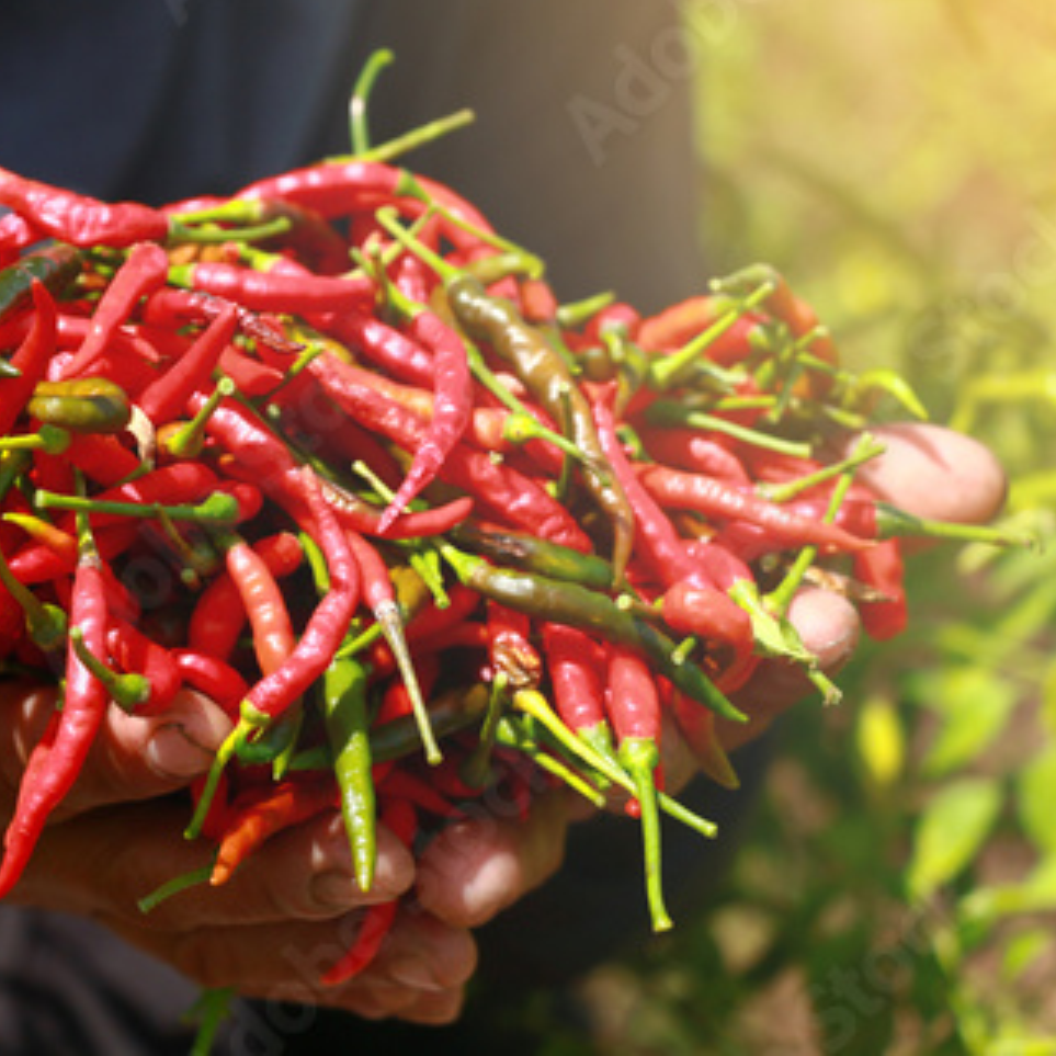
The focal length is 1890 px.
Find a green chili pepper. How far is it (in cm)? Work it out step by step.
Position in the image: (534, 376)
Opposite edges: (389, 212), (629, 554)
Span in pixels = √((629 - 389)² + (554 - 212)²) = 418 px
Physical span ≈ 7.7 cm
Distance = focal length × physical span / span in pixels = 1890 × 7.7 / 418 = 34.8 cm
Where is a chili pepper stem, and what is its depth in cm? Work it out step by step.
Position in the image: (152, 511)
Opposite edges: (34, 501), (238, 511)
Span in pixels = √((238 - 34)² + (511 - 501)²) = 204 px
Physical span ≈ 3.4 cm
Distance = focal length × physical span / span in pixels = 1890 × 3.4 / 204 = 31.5 cm
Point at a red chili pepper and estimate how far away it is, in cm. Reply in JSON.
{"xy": [60, 728], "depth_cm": 31.5}
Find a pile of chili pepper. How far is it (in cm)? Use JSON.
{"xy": [333, 501], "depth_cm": 32.9}
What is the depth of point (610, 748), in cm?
32.3
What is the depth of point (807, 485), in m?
0.351
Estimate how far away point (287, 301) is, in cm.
34.8
